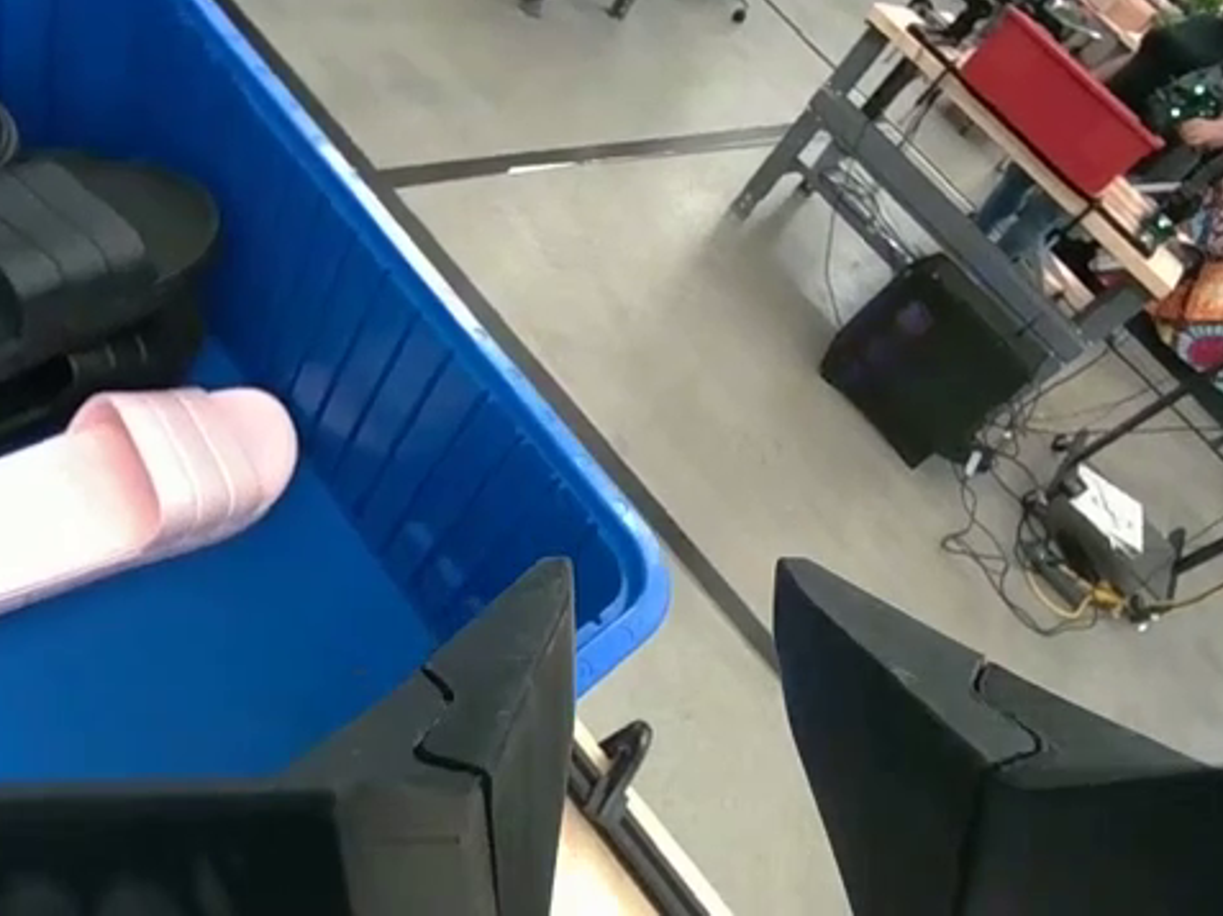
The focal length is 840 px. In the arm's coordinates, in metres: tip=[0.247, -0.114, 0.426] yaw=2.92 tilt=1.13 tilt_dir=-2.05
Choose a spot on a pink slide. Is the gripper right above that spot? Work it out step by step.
Pink slide: pixel (165, 470)
Where the gripper would land: below the image
Gap right in the image ≈ -0.106 m
Gap up in the image ≈ 0.238 m
Image right, in the arm's axes = (cos(yaw), sin(yaw)) = (cos(2.92), sin(2.92)) = (-0.976, 0.220)
Image up, in the arm's axes = (-sin(yaw), cos(yaw)) = (-0.220, -0.976)
Move = gap right × image right + gap up × image up = -0.106 × (-0.976, 0.220) + 0.238 × (-0.220, -0.976) = (0.051, -0.256) m
Target = tip + move = (0.247, -0.114) + (0.051, -0.256) = (0.298, -0.370) m
Length of the move = √(0.051² + (-0.256)²) = 0.261 m
Lined up (within 0.02 m)? 0.261 ≥ 0.02, so no
